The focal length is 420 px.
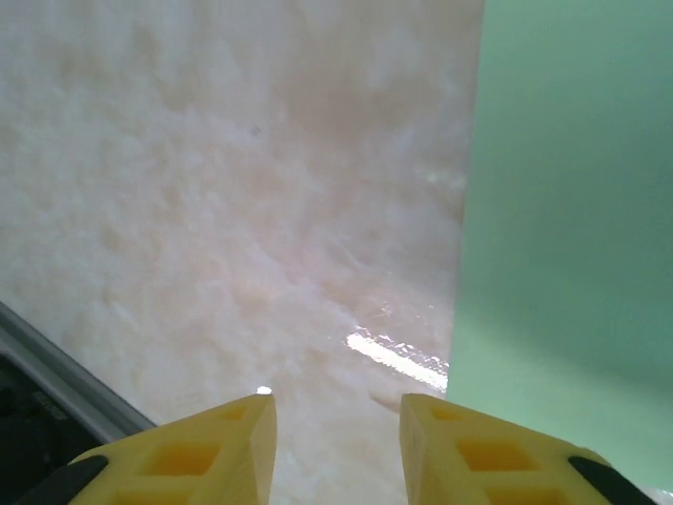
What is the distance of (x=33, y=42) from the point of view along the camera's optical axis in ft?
0.89

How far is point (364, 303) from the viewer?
0.16 m

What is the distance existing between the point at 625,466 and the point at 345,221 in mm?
117

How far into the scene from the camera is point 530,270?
0.415 feet

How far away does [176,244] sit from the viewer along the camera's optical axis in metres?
0.21

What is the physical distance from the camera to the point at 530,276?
127mm

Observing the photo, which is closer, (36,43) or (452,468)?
(452,468)

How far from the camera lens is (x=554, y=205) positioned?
121 millimetres

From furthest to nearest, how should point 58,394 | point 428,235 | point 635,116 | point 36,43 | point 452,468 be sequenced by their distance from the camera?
point 58,394, point 36,43, point 428,235, point 635,116, point 452,468

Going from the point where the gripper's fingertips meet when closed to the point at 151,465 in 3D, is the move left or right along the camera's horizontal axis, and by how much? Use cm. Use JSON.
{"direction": "left", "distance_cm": 3.1}

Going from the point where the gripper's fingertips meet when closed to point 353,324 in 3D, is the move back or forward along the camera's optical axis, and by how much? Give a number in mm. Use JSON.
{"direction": "forward", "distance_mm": 69}

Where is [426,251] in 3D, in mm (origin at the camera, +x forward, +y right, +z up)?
(144, 31, 2)

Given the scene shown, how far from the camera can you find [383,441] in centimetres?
16.1

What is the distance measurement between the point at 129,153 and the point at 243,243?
96 millimetres

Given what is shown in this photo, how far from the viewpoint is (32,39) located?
270 mm

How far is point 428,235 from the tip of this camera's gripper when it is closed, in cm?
7.2

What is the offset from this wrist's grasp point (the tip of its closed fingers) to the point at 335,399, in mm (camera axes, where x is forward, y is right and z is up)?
(77, -1, -23)

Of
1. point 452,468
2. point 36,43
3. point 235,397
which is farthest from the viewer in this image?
point 36,43

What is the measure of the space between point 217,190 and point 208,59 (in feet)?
0.20

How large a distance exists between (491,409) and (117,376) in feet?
0.74

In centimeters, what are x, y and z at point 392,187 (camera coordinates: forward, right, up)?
(14.8, 2.0, 2.5)

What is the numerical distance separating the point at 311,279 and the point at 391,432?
0.221 ft

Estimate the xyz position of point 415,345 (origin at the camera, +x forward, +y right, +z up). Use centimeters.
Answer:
(14.9, 2.8, -3.2)

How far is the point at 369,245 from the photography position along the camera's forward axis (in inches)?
6.11

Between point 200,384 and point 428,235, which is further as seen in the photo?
point 200,384

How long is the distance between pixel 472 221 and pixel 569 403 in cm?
6.3

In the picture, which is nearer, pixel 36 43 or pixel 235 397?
pixel 235 397
